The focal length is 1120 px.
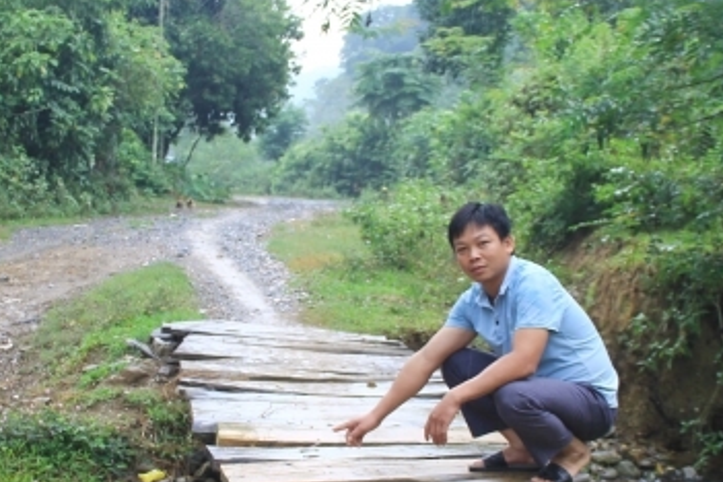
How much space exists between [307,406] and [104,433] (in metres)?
1.34

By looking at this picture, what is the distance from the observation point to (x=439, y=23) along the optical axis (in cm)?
2407

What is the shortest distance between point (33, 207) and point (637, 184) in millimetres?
13182

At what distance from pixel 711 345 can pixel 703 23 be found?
3.42 metres

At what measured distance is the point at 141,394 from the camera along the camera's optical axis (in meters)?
7.47

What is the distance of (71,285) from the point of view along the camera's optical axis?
11.8m

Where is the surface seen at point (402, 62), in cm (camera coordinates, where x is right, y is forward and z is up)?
(132, 3677, 577)

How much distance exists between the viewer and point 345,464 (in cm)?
535

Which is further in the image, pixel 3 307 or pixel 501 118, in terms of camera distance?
pixel 501 118

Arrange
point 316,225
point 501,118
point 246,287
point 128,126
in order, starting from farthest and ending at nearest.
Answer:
point 128,126, point 316,225, point 501,118, point 246,287

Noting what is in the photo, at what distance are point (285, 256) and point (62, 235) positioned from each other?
382 cm

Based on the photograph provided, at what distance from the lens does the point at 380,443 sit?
18.7 feet

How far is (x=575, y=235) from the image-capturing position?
1140cm

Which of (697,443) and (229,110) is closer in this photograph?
(697,443)

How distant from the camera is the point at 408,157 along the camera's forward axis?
30603 mm

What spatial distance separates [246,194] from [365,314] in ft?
97.9

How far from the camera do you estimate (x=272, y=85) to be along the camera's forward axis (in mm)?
34908

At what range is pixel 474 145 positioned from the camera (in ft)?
57.6

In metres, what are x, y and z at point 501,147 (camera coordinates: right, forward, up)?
(1.77, 14.32, 1.18)

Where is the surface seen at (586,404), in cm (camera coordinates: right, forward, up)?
(96, 475, -70)

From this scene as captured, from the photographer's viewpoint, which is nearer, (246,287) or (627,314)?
(627,314)

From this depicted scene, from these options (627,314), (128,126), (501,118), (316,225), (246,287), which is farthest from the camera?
(128,126)

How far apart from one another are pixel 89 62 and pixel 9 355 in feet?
45.5
